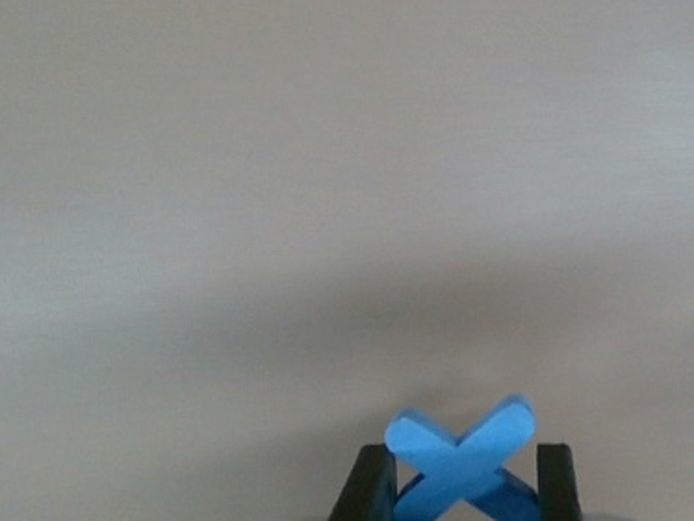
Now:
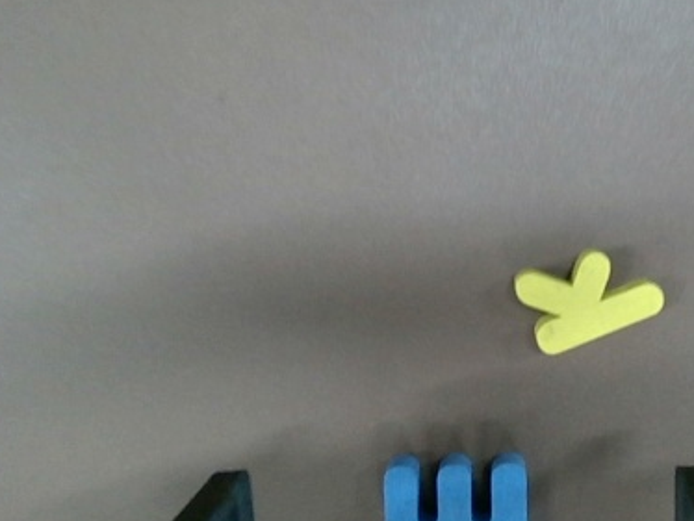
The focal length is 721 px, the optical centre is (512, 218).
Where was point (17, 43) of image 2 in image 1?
out of view
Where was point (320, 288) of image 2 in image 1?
out of view
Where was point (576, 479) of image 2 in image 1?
out of view
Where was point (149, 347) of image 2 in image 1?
out of view
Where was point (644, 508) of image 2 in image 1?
out of view
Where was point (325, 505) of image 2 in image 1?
out of view
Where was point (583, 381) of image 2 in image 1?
out of view
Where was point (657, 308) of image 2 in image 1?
out of view
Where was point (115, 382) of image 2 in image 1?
out of view
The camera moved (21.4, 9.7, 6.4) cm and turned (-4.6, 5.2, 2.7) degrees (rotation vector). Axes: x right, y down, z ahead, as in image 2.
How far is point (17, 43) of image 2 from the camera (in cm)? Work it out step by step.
Same point in image 1: out of view, so can't triangulate
Estimated depth: about 17.7 cm
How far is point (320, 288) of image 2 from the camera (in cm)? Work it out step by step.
Same point in image 1: out of view, so can't triangulate
Estimated depth: about 18.6 cm
